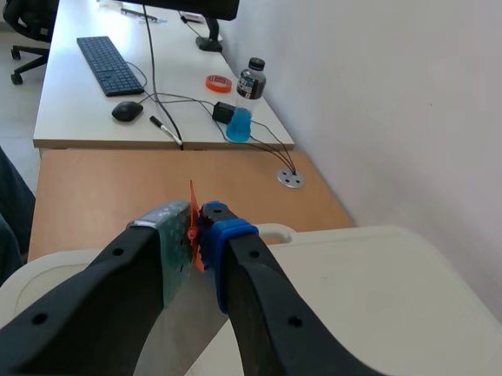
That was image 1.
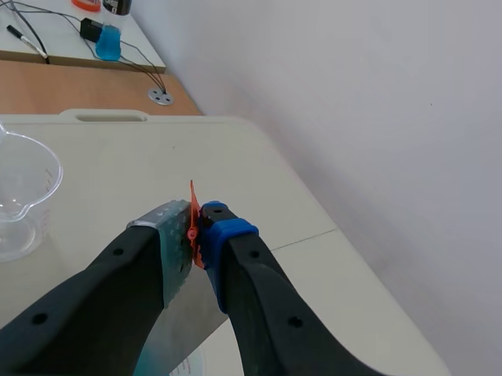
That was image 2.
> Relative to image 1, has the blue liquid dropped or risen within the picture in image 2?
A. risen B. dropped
A.
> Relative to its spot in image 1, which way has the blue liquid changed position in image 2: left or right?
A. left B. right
A.
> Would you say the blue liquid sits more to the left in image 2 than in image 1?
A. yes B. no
A.
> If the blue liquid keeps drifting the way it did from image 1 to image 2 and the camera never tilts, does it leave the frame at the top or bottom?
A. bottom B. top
B.
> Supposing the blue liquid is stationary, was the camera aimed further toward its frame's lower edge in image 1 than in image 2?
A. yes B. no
B.
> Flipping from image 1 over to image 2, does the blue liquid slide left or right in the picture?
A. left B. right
A.
